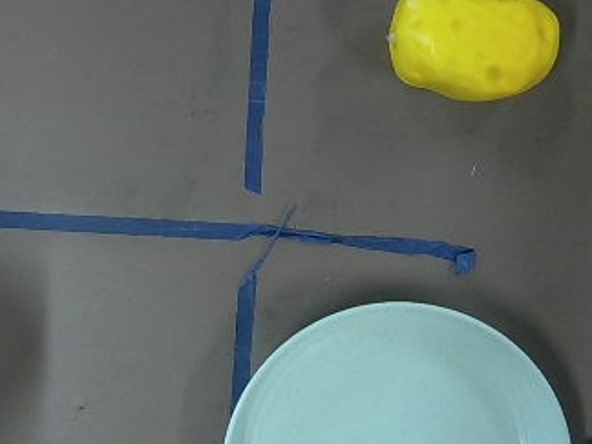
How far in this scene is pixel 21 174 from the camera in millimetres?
485

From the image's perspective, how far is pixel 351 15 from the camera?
48.1cm

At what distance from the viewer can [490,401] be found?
19.87 inches

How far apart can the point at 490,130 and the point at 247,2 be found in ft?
0.524

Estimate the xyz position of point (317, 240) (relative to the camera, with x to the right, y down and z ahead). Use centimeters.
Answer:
(1.2, 1.0, 49.8)

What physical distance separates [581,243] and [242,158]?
20.6 centimetres

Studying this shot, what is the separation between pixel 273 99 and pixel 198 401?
18.3 cm

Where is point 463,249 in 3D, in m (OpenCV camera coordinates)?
(0.098, 0.016, 0.503)

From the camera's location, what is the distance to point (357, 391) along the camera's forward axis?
0.502 meters

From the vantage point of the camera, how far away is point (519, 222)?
0.502 meters

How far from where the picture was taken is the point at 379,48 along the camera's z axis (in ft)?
1.590

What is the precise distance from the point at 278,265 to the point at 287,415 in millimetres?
86

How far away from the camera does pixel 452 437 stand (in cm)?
50.9

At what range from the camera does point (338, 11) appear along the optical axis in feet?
1.577

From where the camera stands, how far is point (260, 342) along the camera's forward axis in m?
0.505

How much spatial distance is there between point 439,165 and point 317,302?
10.8 centimetres

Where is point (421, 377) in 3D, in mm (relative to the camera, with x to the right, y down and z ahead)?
(72, 90, 503)

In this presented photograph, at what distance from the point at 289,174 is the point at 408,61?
9.7 cm
